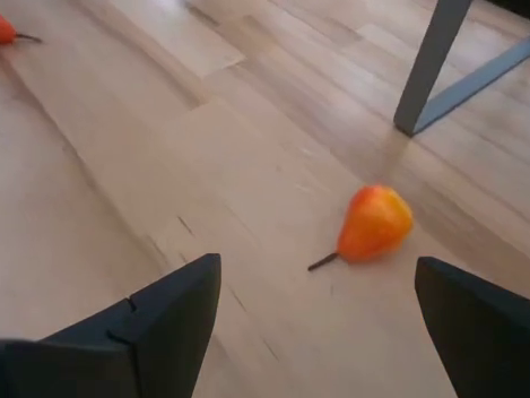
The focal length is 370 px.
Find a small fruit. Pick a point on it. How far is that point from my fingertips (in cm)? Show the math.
Where the fingertips would meet: at (327, 269), depth ≈ 10.9 cm
Small fruit: at (376, 222), depth ≈ 15.5 cm
Forward = object depth - fingertip depth = 15.5 - 10.9 = 4.6 cm
Right of the fingertips ≈ 2.6 cm
Down from the fingertips ≈ -1.2 cm
Straight-line distance = sqrt(forward^2 + right^2 + down^2) = sqrt(4.6^2 + 2.6^2 + (-1.2)^2) = 5.4 cm
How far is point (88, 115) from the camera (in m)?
0.22
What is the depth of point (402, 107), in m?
0.22
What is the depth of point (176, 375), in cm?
7.7
